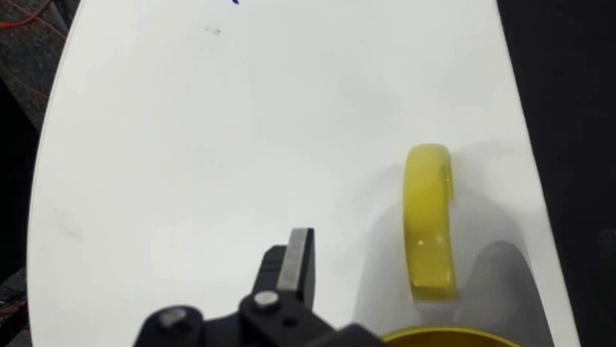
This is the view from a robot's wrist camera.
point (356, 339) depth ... 0.09 metres
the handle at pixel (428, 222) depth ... 0.16 metres
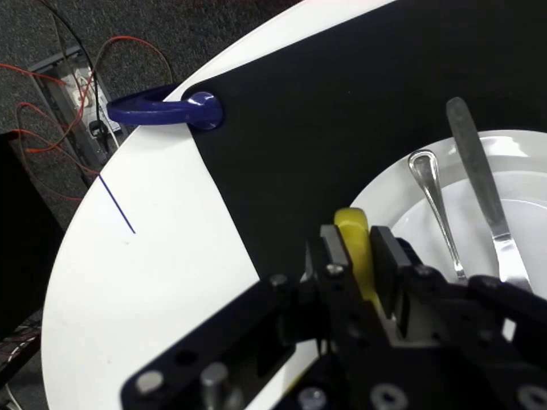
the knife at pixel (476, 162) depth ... 0.26 metres
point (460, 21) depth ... 0.26 metres
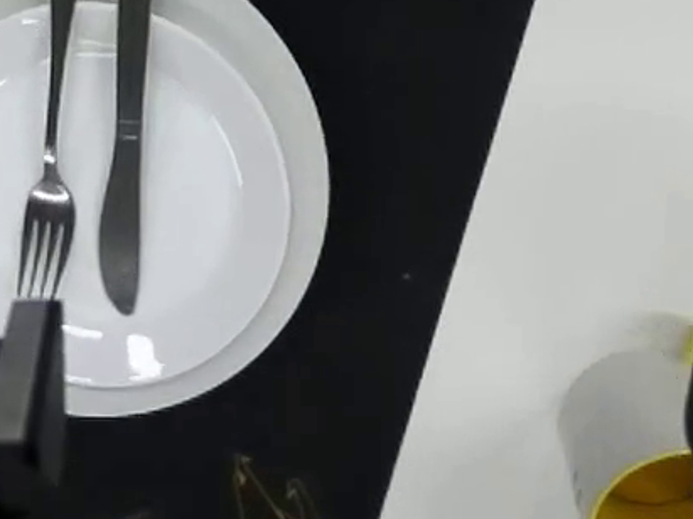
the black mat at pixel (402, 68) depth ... 0.54 metres
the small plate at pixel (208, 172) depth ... 0.54 metres
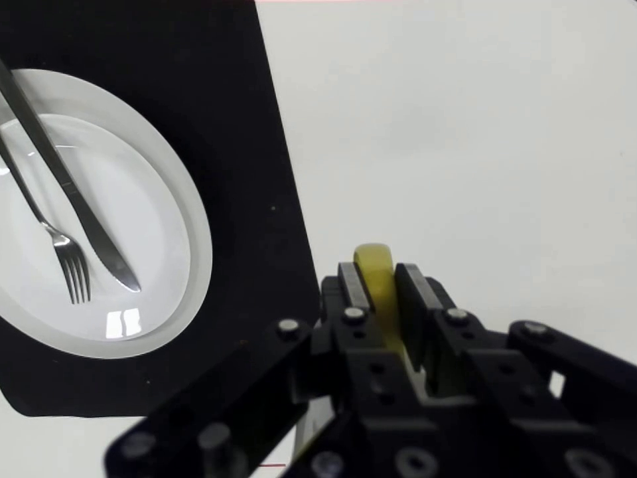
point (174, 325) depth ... 0.37 metres
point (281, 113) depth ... 0.31 metres
